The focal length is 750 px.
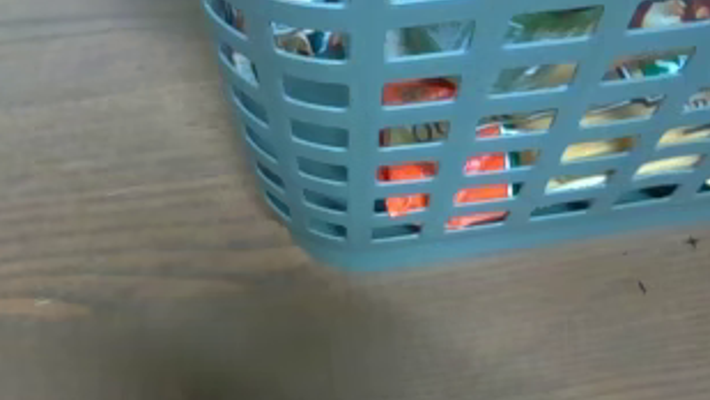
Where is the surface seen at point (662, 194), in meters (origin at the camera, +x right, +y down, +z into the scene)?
(0.130, -0.002, 0.339)

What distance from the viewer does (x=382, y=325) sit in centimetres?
34.7

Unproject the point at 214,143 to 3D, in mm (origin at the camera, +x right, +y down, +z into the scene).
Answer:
(-78, -31, 407)

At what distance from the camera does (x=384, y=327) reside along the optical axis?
346mm

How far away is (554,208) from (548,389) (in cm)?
7.9

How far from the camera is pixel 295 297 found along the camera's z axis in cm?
35.4

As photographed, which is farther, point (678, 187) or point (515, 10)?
point (678, 187)

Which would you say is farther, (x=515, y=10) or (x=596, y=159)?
(x=596, y=159)

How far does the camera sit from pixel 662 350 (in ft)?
1.133

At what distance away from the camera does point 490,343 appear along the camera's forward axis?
344mm

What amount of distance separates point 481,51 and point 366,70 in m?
0.033

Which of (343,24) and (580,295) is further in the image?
(580,295)

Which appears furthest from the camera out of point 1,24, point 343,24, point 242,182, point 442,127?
point 1,24

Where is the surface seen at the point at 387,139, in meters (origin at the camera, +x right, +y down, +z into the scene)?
(0.010, -0.021, 0.260)

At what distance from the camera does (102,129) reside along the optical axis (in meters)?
0.411

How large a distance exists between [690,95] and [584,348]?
0.129 meters

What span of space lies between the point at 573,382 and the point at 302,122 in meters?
0.173

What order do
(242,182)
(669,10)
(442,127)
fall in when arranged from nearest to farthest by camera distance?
(669,10), (442,127), (242,182)

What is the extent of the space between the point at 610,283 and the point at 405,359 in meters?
0.105

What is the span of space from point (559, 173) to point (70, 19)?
32.8 centimetres

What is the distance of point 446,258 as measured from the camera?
0.366 metres

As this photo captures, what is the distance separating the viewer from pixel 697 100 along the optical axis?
276 mm

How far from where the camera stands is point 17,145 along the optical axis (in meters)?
0.402
